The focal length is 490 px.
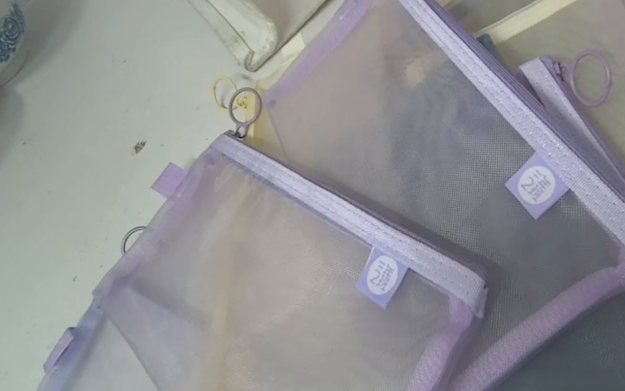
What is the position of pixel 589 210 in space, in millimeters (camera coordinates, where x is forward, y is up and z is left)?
(184, -6, -114)

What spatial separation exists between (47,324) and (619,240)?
33.8cm

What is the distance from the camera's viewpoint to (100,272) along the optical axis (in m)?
0.35

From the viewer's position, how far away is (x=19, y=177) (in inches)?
17.45

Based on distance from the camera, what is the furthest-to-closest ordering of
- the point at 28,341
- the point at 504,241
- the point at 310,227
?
the point at 28,341, the point at 310,227, the point at 504,241

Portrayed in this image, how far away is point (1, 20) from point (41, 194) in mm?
168

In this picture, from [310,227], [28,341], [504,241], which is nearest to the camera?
[504,241]

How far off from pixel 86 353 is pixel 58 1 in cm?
39.3

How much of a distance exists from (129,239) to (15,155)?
0.17m

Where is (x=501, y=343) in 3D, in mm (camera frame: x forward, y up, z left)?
(190, -55, -77)

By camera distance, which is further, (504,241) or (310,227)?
(310,227)

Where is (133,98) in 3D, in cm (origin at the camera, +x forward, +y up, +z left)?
(42.5, 7.6, 13.8)

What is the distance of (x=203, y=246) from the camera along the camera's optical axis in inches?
12.56

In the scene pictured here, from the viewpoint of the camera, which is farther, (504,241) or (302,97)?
(302,97)

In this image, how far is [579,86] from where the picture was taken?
8.17 inches

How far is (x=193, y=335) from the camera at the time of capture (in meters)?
0.29

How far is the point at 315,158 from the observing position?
290mm

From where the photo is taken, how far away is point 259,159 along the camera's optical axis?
306mm

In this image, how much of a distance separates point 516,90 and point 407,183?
0.227ft

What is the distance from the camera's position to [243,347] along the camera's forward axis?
0.28m

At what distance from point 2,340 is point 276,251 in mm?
200

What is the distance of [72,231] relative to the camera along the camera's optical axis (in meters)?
0.39
